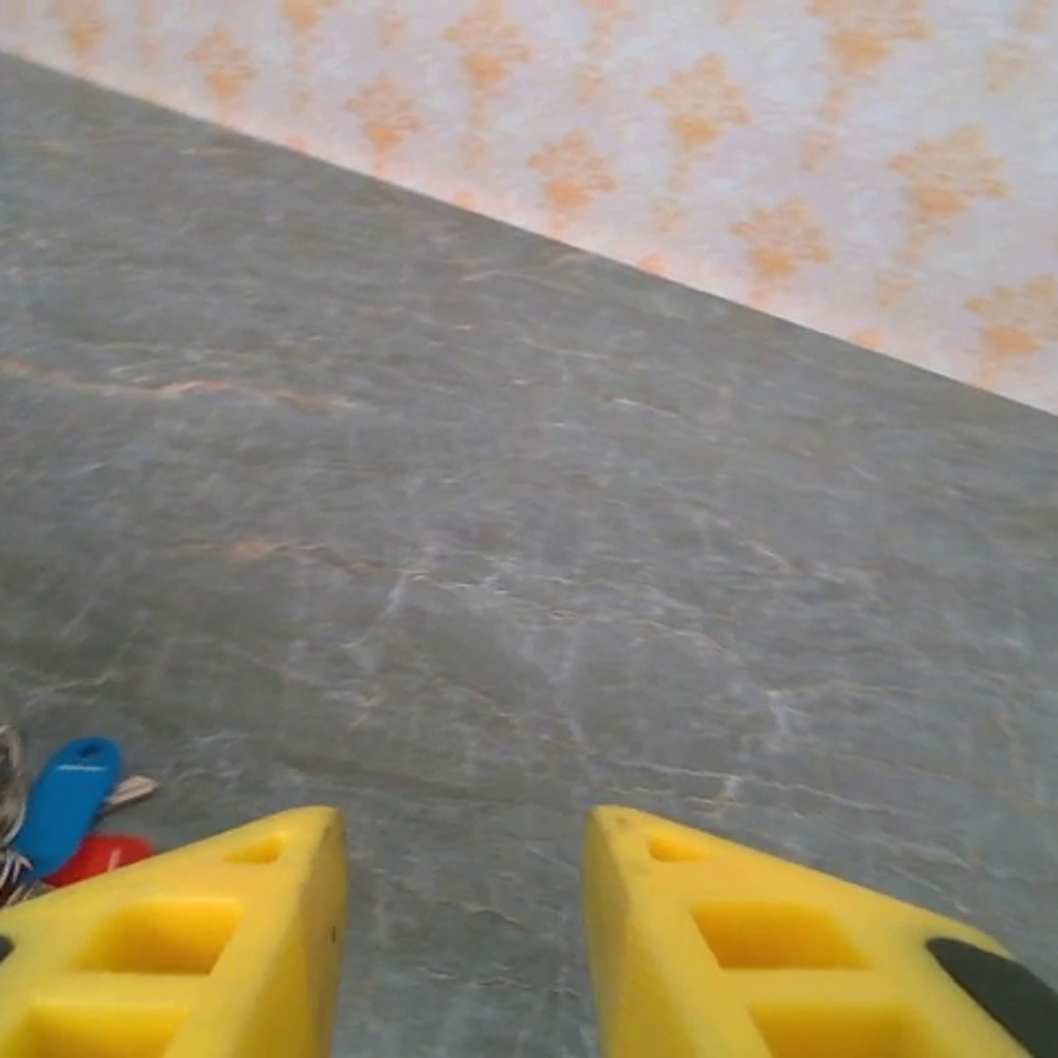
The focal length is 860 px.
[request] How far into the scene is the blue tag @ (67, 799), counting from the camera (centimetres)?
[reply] around 24.4 cm
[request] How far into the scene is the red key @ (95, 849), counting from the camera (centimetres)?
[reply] around 24.0 cm
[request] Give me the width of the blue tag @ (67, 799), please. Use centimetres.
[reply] around 2.0 cm
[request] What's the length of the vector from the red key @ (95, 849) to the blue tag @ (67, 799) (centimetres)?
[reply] around 1.7 cm
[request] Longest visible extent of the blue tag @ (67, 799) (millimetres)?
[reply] around 38 mm
